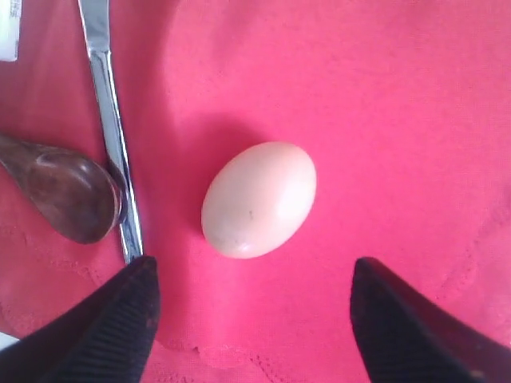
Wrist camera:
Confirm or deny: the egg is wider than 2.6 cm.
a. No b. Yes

b.

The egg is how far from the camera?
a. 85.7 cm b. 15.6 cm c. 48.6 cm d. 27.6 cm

b.

